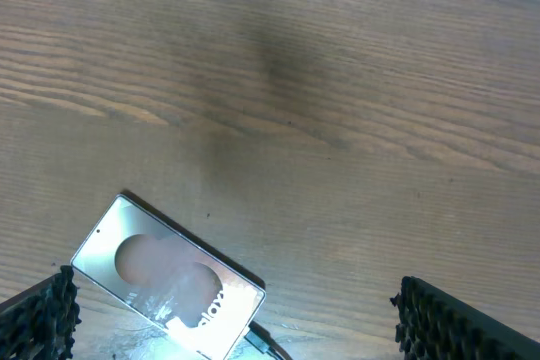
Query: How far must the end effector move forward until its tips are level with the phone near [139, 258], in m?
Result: Approx. 0.158 m
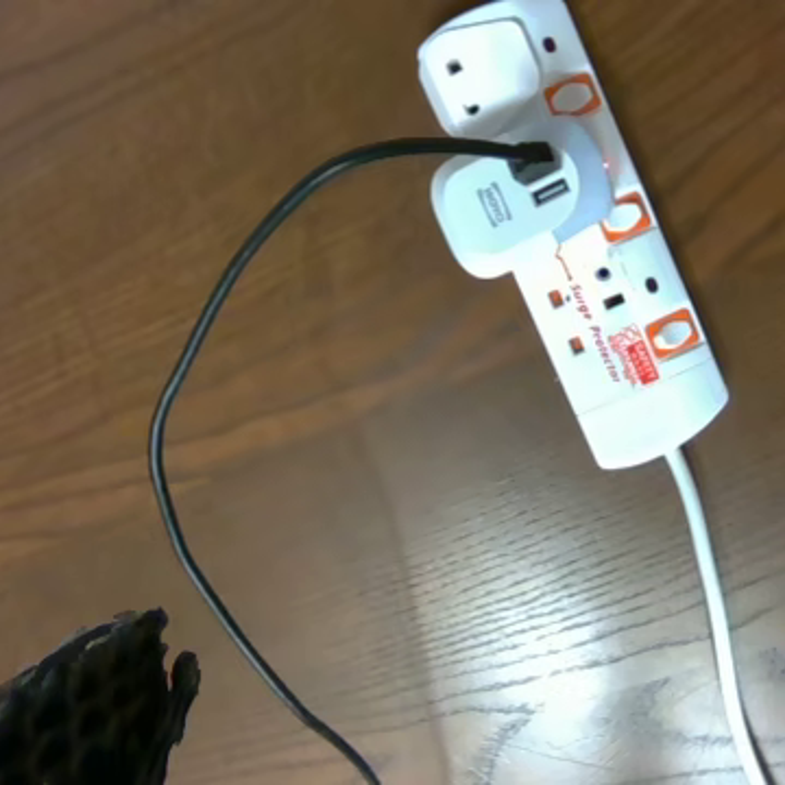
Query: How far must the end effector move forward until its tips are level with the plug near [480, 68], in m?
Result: Approx. 0.251 m
